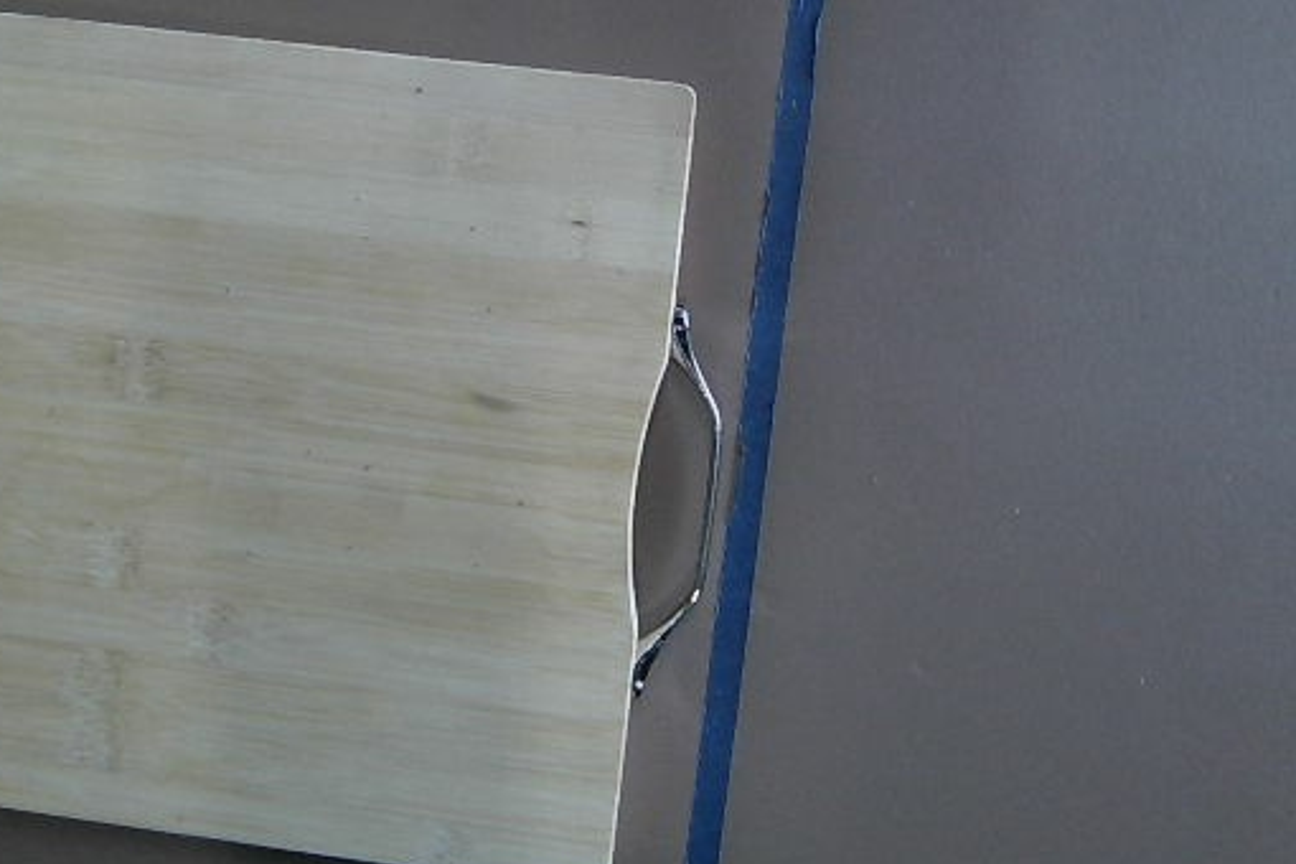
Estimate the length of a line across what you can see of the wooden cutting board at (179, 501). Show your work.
Real size ≈ 24.4 cm
Edge pixels: (145, 826), (228, 40)
Size in the image = √((228 − 145)² + (826 − 40)²) = 790 px
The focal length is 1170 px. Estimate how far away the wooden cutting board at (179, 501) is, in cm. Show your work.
Depth = focal length × real size ÷ size in the image = 1170 × 24.4 ÷ 790 = 36.1 cm
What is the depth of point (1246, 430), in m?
0.350
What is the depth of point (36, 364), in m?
0.357
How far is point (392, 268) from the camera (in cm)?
35.2
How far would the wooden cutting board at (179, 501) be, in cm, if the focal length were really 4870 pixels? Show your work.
Depth = focal length × real size ÷ size in the image = 4870 × 24.4 ÷ 790 = 150.4 cm
